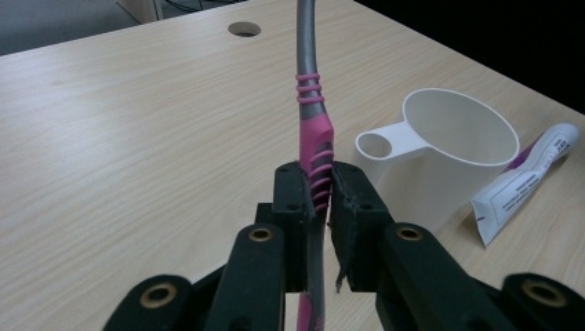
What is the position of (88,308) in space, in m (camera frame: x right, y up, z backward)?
(-0.128, -0.089, -0.186)

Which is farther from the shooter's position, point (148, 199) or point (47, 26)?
point (47, 26)

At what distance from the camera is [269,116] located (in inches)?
12.86

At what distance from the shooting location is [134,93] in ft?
1.071

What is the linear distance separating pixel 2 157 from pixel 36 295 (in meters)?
0.138

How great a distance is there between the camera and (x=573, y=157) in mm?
343

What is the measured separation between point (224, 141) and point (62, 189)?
13.7 centimetres

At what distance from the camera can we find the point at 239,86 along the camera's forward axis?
0.356 metres

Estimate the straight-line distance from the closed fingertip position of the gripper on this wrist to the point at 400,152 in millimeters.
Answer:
76

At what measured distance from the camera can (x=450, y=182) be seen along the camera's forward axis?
0.186m

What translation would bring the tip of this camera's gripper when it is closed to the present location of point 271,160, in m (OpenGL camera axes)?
(-0.030, 0.012, -0.171)

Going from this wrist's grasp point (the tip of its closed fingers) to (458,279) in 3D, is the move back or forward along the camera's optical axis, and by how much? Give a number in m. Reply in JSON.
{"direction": "back", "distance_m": 0.058}

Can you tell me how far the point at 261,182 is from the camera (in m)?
0.266

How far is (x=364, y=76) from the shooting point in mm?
405

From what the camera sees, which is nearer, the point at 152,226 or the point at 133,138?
the point at 152,226

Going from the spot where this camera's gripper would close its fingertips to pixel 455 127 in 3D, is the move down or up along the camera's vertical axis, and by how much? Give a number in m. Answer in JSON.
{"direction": "up", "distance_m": 0.037}

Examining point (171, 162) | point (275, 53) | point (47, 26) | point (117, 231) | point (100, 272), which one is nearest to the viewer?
point (100, 272)

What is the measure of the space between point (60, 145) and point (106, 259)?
131mm

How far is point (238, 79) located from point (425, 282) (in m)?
0.348

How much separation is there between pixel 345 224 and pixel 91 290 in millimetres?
195

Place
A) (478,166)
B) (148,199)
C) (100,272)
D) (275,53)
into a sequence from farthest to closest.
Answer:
(275,53), (148,199), (100,272), (478,166)

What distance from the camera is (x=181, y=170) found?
0.265m

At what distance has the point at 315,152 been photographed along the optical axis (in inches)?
3.70

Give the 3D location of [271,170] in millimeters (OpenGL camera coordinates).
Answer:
(-20, -4, -277)

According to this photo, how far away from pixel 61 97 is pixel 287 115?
23.6 cm

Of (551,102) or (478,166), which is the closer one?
(478,166)

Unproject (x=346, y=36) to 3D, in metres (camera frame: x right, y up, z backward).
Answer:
(0.087, 0.207, -0.479)
